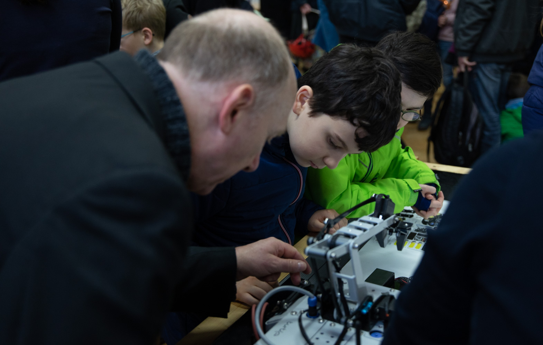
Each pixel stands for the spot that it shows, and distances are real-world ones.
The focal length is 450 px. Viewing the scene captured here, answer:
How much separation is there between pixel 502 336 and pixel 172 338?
1068 millimetres

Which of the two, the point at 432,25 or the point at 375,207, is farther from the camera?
the point at 432,25

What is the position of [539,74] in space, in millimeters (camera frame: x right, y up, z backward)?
(1156, 426, -1925)

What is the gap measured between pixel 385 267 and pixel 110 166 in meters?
0.99

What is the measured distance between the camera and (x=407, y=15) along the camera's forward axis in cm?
356

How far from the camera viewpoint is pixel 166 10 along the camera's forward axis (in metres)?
2.75

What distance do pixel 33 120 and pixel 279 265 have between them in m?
0.70

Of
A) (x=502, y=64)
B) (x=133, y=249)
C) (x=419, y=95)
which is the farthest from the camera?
(x=502, y=64)

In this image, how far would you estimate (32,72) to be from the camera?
4.87 ft

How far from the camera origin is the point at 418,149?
4137mm

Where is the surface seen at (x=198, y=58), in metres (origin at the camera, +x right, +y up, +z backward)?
(-0.11, 0.18, -0.69)

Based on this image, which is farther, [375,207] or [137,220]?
[375,207]

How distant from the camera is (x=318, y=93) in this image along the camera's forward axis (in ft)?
4.26

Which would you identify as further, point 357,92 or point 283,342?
point 357,92

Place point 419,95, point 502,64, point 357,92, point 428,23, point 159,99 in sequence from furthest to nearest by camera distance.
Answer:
1. point 428,23
2. point 502,64
3. point 419,95
4. point 357,92
5. point 159,99

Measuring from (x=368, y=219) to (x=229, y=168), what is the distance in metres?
0.42

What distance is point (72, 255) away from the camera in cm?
47

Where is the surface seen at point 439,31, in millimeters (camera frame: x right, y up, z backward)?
(1542, 1295, -4102)

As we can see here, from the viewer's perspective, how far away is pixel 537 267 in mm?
509

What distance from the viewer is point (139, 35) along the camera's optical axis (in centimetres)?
241

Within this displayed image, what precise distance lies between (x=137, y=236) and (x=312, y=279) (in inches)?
30.1

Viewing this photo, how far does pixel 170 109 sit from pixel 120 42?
138 centimetres

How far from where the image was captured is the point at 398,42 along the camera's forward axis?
1.65 meters
